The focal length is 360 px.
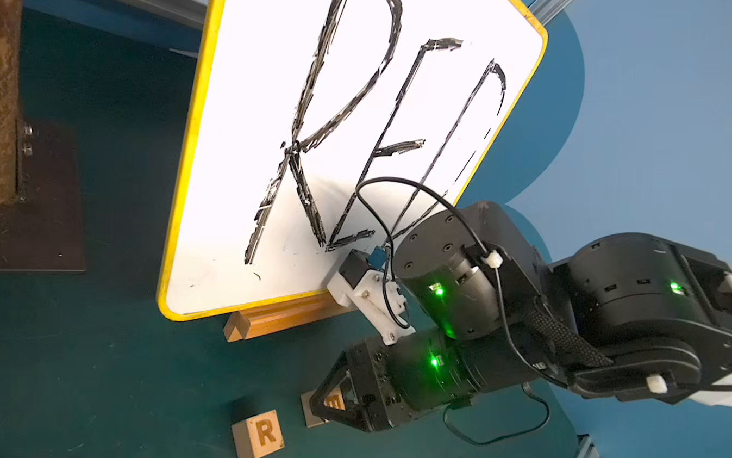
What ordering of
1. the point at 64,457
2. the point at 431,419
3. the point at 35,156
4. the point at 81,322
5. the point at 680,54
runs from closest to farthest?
the point at 64,457 → the point at 81,322 → the point at 35,156 → the point at 431,419 → the point at 680,54

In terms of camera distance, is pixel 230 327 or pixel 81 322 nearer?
pixel 81 322

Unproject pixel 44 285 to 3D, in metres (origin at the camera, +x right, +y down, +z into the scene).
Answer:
(-0.241, 0.039, 0.240)

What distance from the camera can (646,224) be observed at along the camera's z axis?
714 mm

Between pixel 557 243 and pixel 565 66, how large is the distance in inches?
12.26

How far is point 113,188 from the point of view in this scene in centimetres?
31.4

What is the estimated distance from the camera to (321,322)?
413mm

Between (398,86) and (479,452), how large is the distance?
460 mm

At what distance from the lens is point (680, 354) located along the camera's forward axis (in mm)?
210

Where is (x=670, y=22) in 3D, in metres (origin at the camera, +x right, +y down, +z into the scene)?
(0.475, -0.303, 0.689)

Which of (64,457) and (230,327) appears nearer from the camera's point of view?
(64,457)

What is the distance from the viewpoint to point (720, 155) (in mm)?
665

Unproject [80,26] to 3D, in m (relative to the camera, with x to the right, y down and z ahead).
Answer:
(-0.311, -0.206, 0.375)

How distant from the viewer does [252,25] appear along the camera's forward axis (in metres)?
0.183

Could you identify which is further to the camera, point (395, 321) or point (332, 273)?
point (332, 273)

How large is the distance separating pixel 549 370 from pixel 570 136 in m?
0.641

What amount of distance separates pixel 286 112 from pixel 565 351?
21.6cm

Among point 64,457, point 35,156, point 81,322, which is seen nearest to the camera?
point 64,457

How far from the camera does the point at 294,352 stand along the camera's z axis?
0.368 meters

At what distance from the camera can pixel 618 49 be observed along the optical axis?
725 millimetres

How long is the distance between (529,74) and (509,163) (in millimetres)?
439

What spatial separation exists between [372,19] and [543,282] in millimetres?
184

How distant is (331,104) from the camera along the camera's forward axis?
0.811 ft
